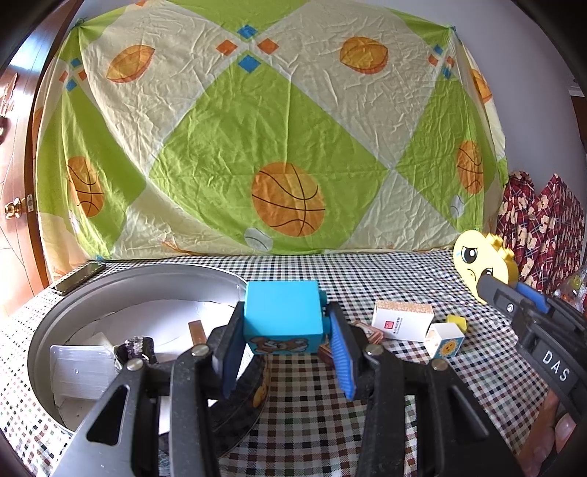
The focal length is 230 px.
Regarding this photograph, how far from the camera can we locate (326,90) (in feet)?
1.262

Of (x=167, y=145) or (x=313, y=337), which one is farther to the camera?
(x=167, y=145)

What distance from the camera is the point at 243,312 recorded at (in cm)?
10.7

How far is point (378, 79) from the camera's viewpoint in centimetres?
38.1

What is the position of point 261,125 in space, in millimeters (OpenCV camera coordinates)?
(-50, -251, 398)

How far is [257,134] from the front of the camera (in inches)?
15.85

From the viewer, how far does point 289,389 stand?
0.604ft

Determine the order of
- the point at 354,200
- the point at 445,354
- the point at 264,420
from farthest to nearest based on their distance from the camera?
the point at 354,200 > the point at 445,354 > the point at 264,420

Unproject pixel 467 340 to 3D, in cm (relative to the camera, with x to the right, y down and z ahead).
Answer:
(24.7, 12.2, 21.3)

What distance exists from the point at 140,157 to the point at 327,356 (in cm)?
51.6

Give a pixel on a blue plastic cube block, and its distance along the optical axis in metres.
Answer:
(281,312), 0.106 metres

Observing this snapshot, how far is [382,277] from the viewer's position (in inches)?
16.18

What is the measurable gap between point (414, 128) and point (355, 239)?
323mm

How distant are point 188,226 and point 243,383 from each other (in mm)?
423

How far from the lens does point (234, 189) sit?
43.7 cm

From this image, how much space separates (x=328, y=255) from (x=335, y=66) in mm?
451

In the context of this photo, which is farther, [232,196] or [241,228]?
[241,228]

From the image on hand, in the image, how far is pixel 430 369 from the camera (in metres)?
0.061

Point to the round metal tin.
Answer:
(48, 327)
